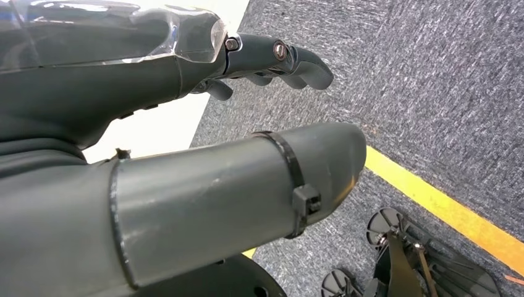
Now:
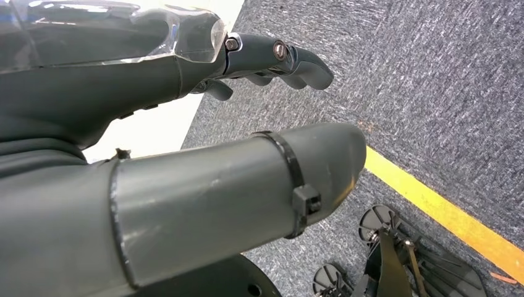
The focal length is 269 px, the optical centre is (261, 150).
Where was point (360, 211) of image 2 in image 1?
[367, 215]
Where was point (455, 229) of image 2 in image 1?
[466, 230]
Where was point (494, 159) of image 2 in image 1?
[503, 158]
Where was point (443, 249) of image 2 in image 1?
[455, 252]
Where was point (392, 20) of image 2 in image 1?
[394, 22]
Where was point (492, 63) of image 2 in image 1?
[497, 61]
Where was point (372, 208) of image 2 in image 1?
[379, 211]
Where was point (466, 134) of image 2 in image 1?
[473, 133]
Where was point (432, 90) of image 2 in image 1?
[437, 90]
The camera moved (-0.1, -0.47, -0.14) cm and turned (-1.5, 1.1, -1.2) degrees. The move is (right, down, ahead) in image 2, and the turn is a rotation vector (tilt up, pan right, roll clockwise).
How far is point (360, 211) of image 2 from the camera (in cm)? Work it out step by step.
In image 1: (367, 215)
Lens distortion: small
Corrected for the turn = (367, 215) rotated by (1.5, -1.1, 1.2) degrees = (359, 209)
Disparity in y = 209 - 211 = -2 px, too small to triangulate
Depth by eye: about 62.2 cm
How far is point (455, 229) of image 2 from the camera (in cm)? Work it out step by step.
In image 1: (466, 230)
Lens distortion: small
Corrected for the turn = (466, 230) rotated by (1.5, -1.1, 1.2) degrees = (455, 225)
Disparity in y = 225 - 229 = -4 px, too small to triangulate
Depth by eye: about 48.5 cm
